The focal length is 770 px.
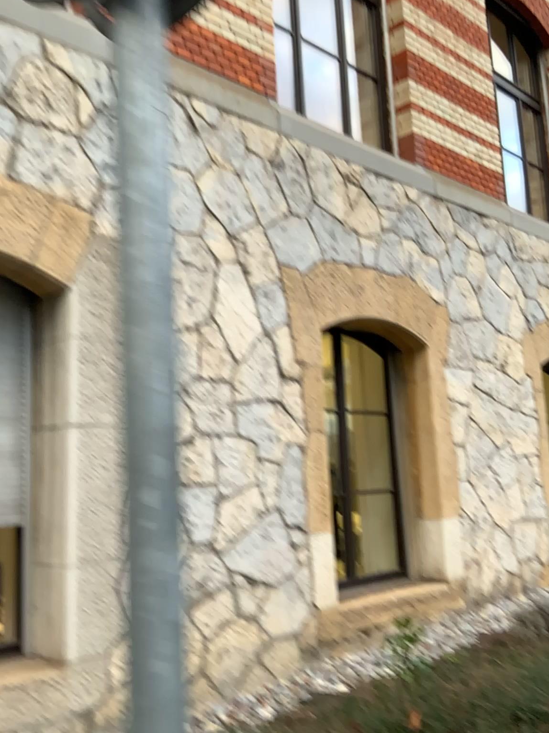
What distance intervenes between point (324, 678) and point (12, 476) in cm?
212

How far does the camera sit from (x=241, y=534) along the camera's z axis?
4.51 meters

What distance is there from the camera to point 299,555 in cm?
482

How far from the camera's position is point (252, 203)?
4962 mm

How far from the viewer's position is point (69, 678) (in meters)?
3.53

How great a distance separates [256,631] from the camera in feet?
14.8

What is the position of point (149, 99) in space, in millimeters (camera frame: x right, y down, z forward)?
(-182, -386, 1101)

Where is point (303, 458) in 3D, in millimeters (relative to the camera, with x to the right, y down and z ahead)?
(183, 591, 4961)

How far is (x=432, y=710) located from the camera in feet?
10.1

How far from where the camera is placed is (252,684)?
4378 millimetres

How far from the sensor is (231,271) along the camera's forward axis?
4.68 meters

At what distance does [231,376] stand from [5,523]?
149 cm

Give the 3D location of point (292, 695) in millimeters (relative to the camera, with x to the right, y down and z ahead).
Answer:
(98, 1823, 4314)

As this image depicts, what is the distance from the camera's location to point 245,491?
4.56 meters
